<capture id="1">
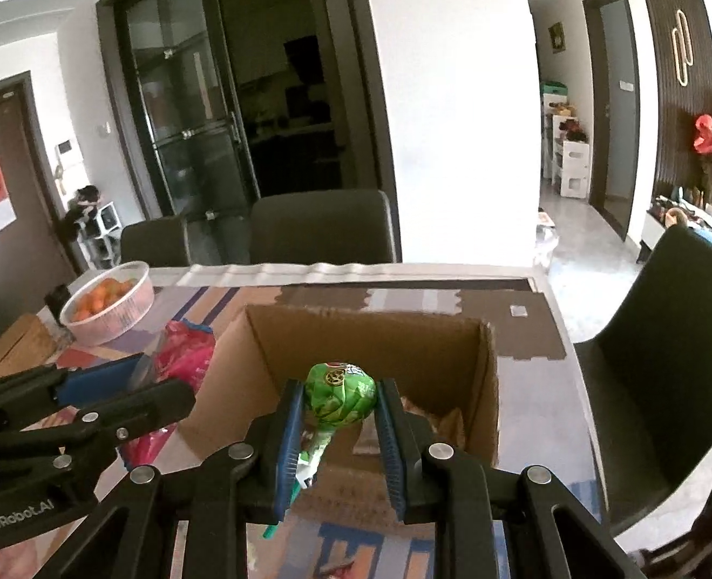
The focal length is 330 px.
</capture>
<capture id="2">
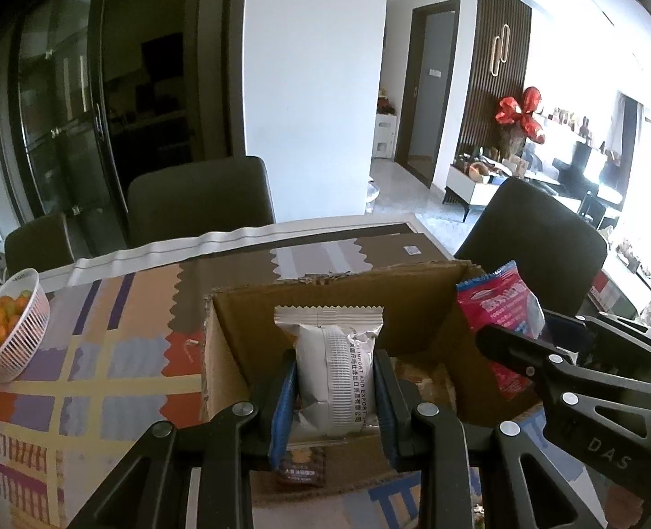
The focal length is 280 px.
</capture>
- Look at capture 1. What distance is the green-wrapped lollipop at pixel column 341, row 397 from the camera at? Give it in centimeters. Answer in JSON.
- {"result_cm": 10}
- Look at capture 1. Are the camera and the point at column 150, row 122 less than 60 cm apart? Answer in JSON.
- {"result": false}
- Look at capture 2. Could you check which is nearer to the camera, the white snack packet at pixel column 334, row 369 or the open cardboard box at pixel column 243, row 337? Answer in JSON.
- {"result": "white snack packet"}
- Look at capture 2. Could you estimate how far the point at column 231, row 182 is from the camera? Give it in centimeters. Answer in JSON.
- {"result_cm": 61}
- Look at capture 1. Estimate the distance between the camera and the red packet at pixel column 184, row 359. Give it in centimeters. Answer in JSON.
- {"result_cm": 13}
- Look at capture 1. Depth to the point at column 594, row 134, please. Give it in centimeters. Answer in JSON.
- {"result_cm": 236}
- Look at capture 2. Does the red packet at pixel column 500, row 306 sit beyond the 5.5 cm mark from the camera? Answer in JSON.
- {"result": true}
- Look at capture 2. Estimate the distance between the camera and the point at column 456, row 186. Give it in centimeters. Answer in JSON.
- {"result_cm": 218}
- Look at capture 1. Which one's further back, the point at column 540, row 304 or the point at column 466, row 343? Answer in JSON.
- {"result": "point at column 540, row 304"}
